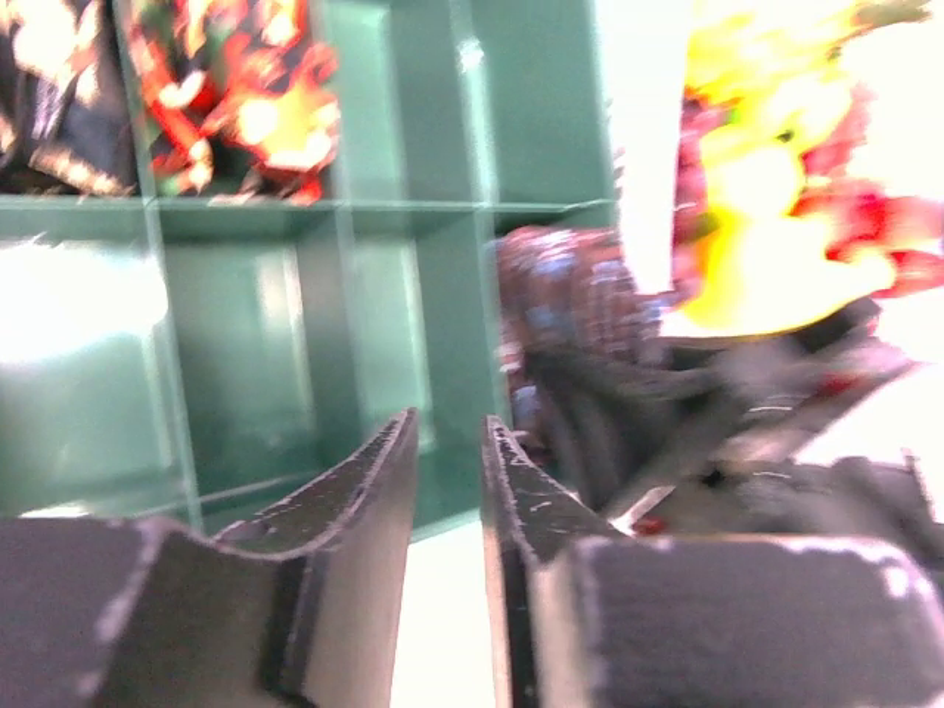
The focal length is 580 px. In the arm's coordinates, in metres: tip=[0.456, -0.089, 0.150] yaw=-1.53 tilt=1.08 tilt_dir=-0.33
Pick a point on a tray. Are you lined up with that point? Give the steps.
Tray: at (251, 369)
Where the gripper would land if lowered straight down: (292, 414)
Offset right in the image ≈ -0.018 m
Offset up in the image ≈ 0.019 m
Image right, in the arm's axes = (cos(yaw), sin(yaw)) = (cos(-1.53), sin(-1.53)) = (0.041, -0.999)
Image up, in the arm's axes = (-sin(yaw), cos(yaw)) = (0.999, 0.041)
Move = offset right × image right + offset up × image up = -0.018 × (0.041, -0.999) + 0.019 × (0.999, 0.041) = (0.018, 0.019) m
New position = tip + move = (0.456, -0.089) + (0.018, 0.019) = (0.474, -0.070) m
Distance to move = √(0.018² + 0.019²) = 0.026 m
Lined up (within 0.02 m)? 0.026 ≥ 0.02, so no
